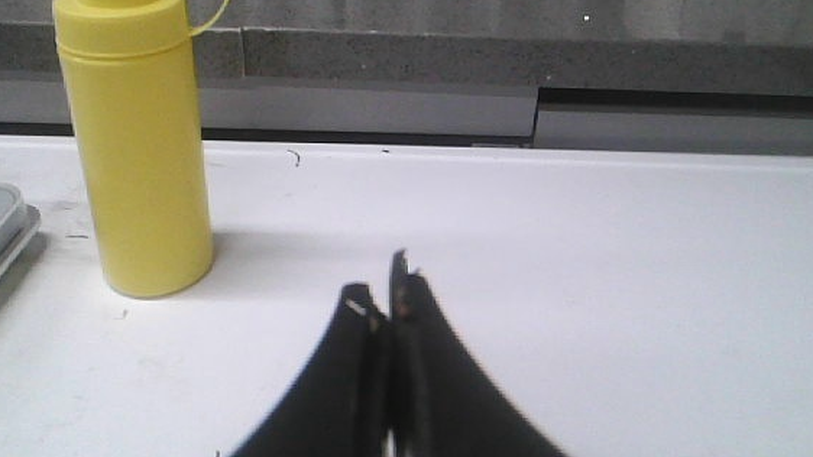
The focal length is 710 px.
Give the distance from the end effector fingertips to the bottle at (125, 33). Give it in mm. A rough figure will do.
=> 253mm.
